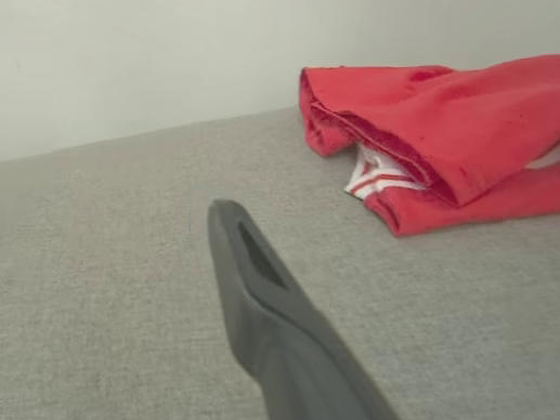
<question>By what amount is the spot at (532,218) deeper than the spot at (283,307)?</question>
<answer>0.210 m</answer>
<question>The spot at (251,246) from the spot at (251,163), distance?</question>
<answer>0.258 m</answer>
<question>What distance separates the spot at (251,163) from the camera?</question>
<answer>0.355 m</answer>
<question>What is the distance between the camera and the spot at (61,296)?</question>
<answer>0.247 m</answer>
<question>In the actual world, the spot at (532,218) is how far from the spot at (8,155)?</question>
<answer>0.505 m</answer>
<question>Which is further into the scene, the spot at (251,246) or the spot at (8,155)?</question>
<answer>The spot at (8,155)</answer>
